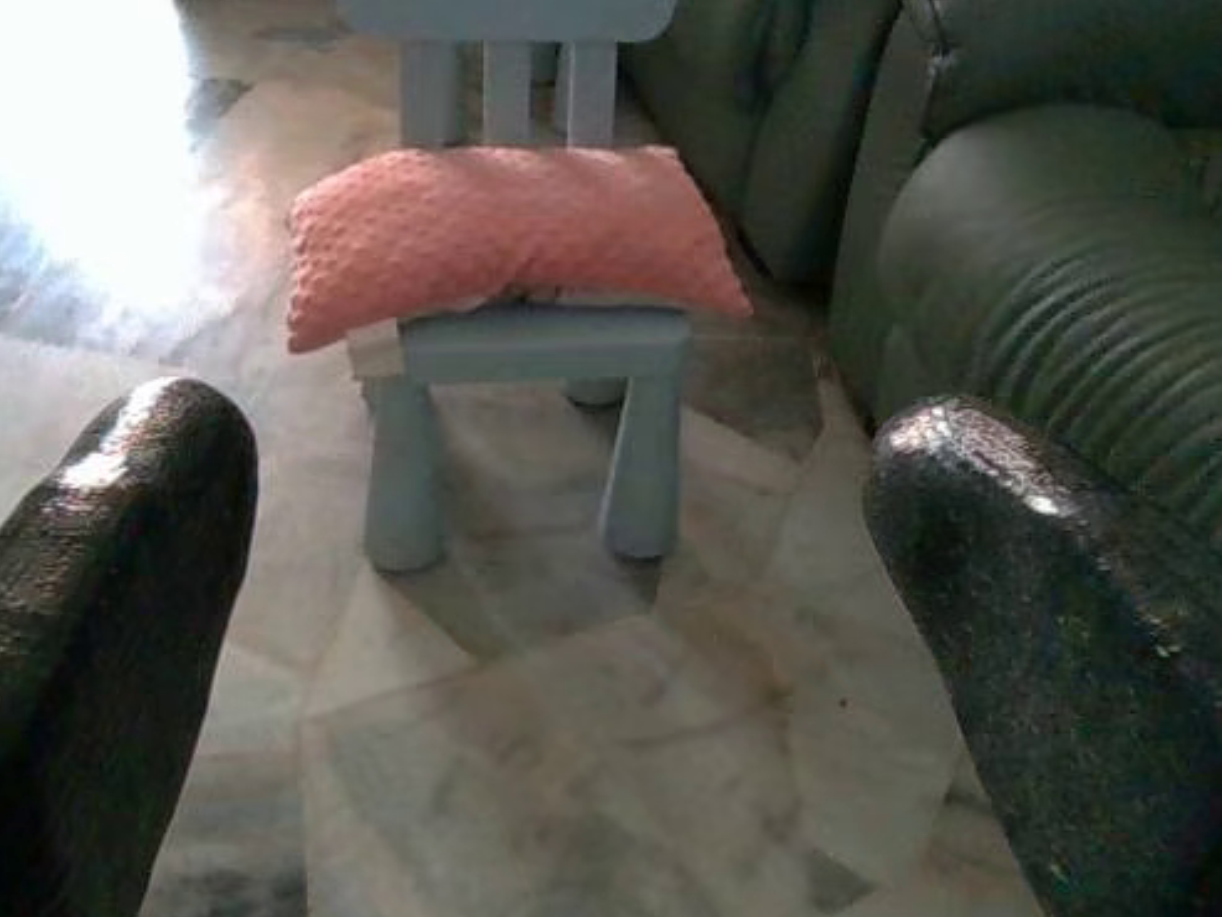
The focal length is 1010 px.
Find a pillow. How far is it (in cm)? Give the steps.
Position in the image: (405, 234)
Opposite edges: (296, 254), (714, 221)
Span in pixels = √((714 − 296)² + (254 − 221)²) = 419 px
Physical span ≈ 40.6 cm
Distance from the camera = focal length × physical span ÷ span in pixels = 1010 × 40.6 ÷ 419 = 97.9 cm
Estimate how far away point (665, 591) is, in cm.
108.9
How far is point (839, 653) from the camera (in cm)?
103.6
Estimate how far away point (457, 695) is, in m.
0.979
